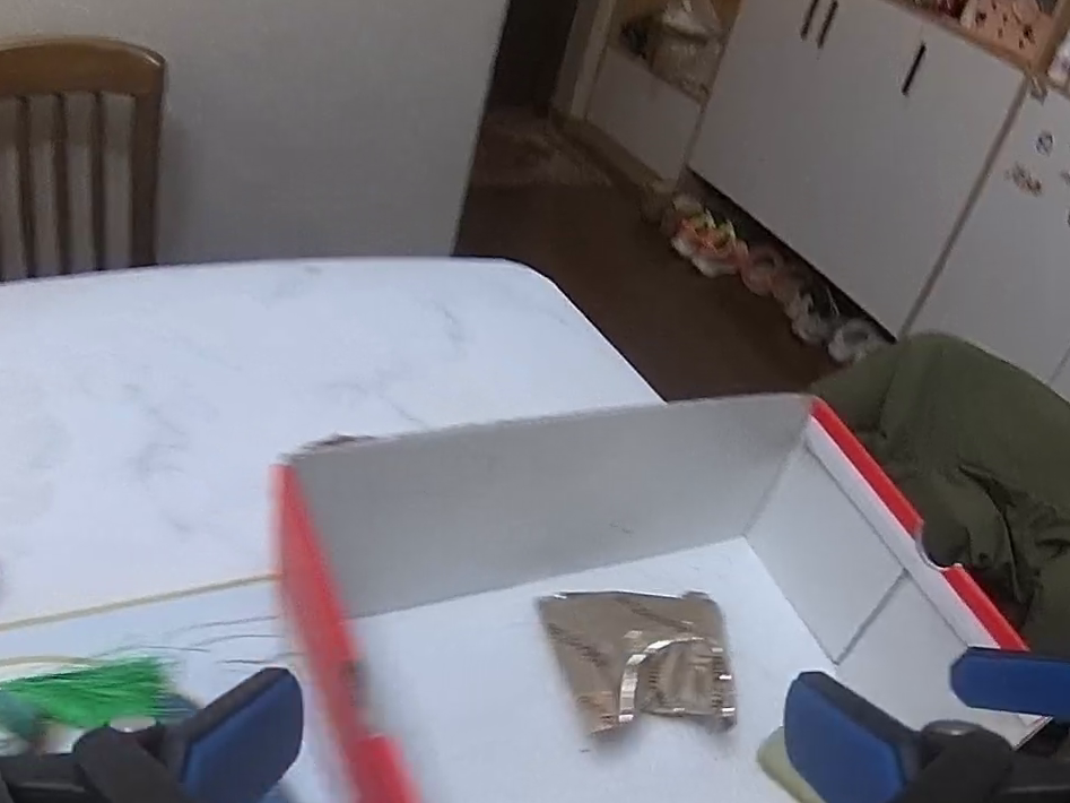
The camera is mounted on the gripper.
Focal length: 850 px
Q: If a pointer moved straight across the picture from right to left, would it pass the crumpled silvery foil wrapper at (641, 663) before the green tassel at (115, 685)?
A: yes
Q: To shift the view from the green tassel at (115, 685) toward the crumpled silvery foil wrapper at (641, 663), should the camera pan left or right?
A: right
